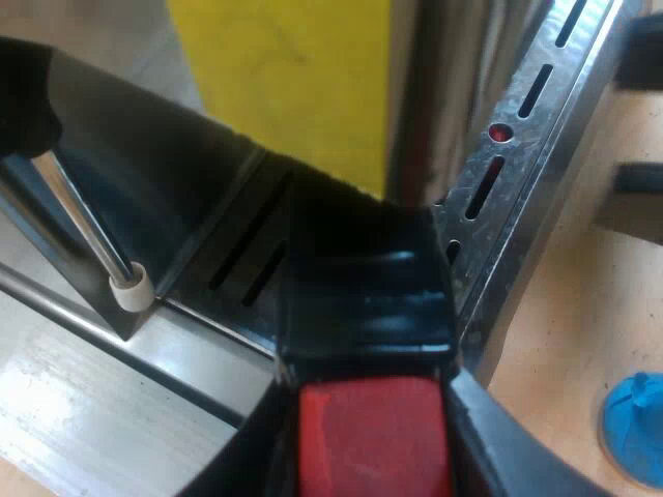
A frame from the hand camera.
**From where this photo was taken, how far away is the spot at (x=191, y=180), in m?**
~0.242 m

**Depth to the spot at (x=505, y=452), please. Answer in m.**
~0.082 m

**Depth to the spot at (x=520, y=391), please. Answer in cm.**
~29.3 cm

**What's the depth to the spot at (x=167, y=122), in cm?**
~21.0 cm

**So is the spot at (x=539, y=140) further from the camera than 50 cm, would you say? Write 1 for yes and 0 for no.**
0

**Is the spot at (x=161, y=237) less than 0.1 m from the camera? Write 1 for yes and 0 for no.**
0

